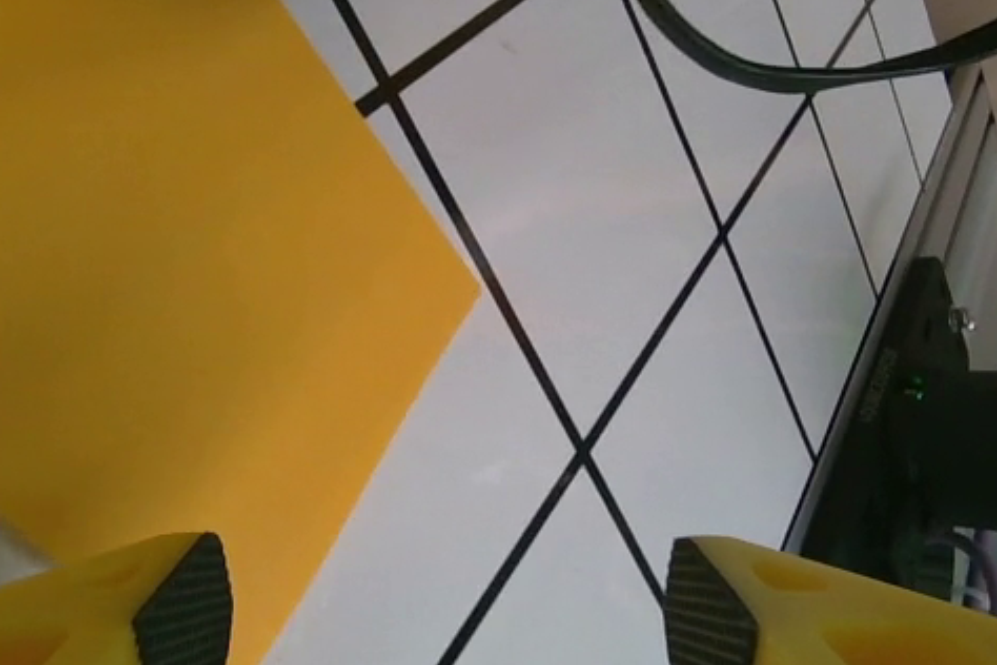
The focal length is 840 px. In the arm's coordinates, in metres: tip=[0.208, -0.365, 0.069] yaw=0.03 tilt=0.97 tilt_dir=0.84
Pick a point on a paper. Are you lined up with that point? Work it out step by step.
Paper: at (83, 224)
Spot straight below the gripper: (197, 527)
Error right in the image ≈ -0.023 m
Error up in the image ≈ 0.046 m
Image right, in the arm's axes = (cos(yaw), sin(yaw)) = (cos(0.03), sin(0.03)) = (1.000, 0.030)
Image up, in the arm's axes = (-sin(yaw), cos(yaw)) = (-0.030, 1.000)
Move = error right × image right + error up × image up = -0.023 × (1.000, 0.030) + 0.046 × (-0.030, 1.000) = (-0.024, 0.045) m
Goal = tip + move = (0.208, -0.365) + (-0.024, 0.045) = (0.184, -0.320) m
Distance to move = √((-0.024)² + 0.045²) = 0.051 m
Lined up (within 0.02 m)? 0.051 ≥ 0.02, so no
